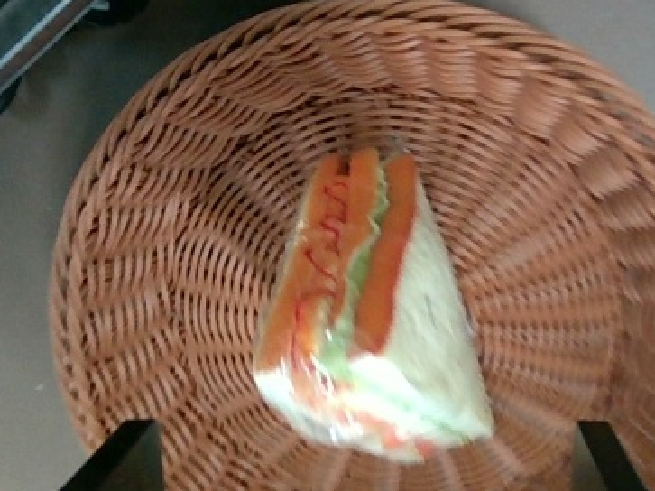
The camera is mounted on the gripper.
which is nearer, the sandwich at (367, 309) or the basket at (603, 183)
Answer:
the sandwich
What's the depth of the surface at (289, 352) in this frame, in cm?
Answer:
22.4 cm
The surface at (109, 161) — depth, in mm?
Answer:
297 mm
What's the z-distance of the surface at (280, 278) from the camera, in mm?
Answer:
258 mm
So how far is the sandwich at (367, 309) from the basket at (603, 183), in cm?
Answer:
13.1 cm
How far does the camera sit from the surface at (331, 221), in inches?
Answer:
10.6 in
